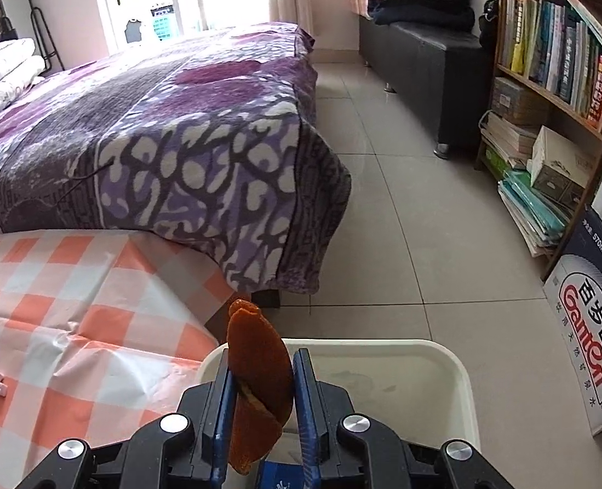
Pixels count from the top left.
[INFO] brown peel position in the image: (257, 374)
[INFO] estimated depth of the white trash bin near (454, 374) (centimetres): 24.6
